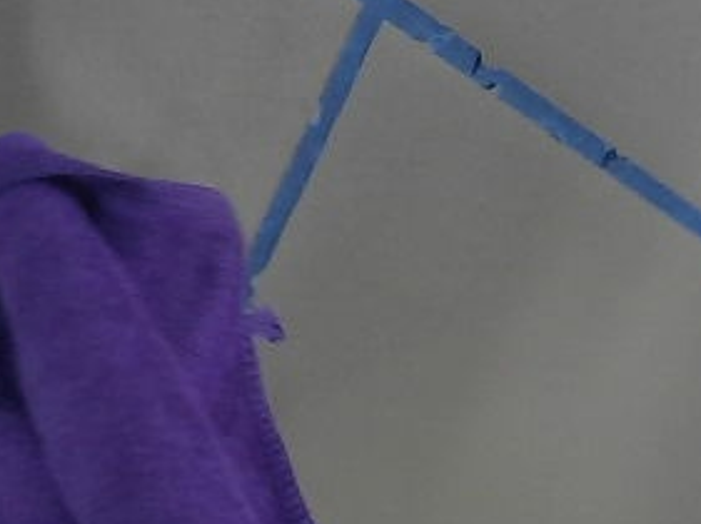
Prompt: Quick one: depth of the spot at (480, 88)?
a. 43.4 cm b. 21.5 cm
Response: a.

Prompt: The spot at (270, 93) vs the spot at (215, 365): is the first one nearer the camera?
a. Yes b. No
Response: b.

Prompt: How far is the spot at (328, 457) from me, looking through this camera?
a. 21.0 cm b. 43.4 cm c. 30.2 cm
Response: b.

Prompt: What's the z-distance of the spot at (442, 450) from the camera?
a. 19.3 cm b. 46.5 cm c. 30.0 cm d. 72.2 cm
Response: b.

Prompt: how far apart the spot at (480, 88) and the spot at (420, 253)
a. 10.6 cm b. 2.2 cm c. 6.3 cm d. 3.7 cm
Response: c.

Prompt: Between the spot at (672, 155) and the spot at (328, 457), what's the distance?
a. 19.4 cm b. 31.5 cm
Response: a.

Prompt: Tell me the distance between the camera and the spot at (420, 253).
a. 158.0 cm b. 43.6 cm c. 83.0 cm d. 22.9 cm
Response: b.

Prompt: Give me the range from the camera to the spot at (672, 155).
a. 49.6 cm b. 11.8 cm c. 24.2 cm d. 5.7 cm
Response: a.

